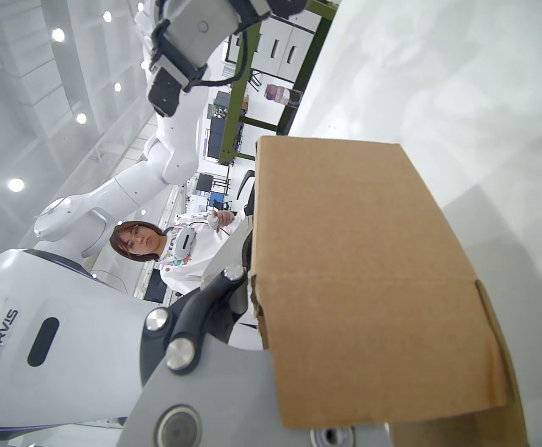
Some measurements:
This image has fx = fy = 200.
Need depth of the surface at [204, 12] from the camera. 14.7 cm
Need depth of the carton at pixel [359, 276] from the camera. 6.4 cm
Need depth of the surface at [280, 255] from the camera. 6.7 cm
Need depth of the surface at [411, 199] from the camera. 8.6 cm
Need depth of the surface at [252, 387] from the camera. 5.0 cm
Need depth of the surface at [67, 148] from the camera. 376.0 cm
